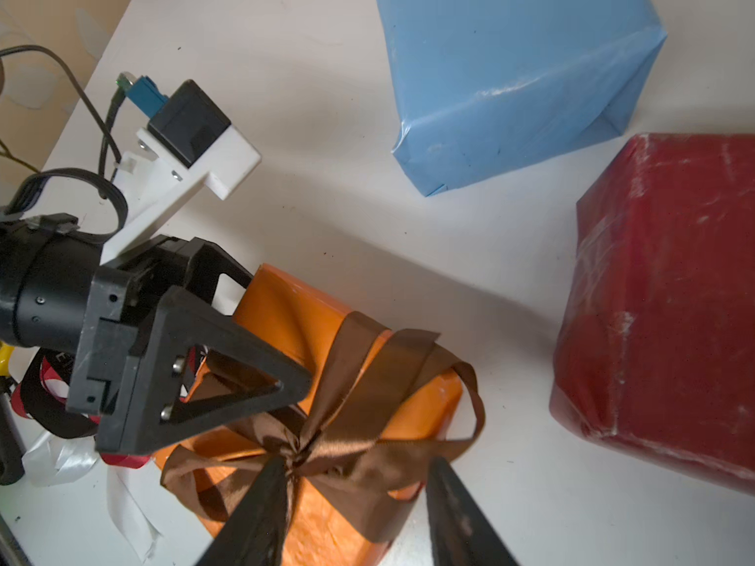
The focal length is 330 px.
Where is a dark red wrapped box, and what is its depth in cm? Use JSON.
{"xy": [690, 306], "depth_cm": 13.4}
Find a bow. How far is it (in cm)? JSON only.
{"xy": [311, 449], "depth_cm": 16.3}
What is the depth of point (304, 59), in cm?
35.0
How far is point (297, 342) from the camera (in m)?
0.187
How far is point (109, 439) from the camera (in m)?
0.132
